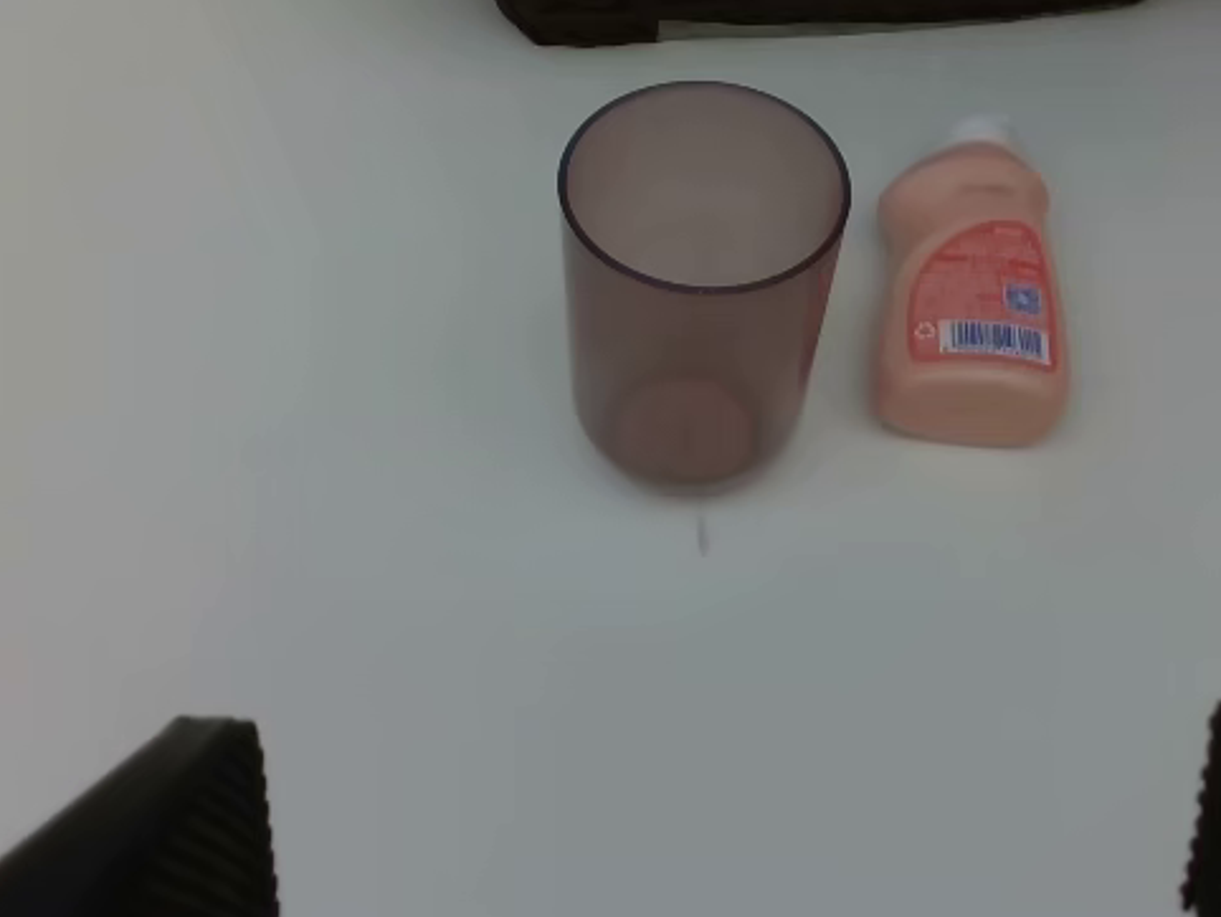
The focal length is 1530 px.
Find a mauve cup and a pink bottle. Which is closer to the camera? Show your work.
Mauve cup: at (702, 191), depth: about 37.5 cm
Pink bottle: at (971, 363), depth: about 41.5 cm
Depths: 37.5 < 41.5
Closer: mauve cup
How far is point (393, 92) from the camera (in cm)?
51.0
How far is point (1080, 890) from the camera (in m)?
0.36
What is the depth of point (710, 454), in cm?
40.2
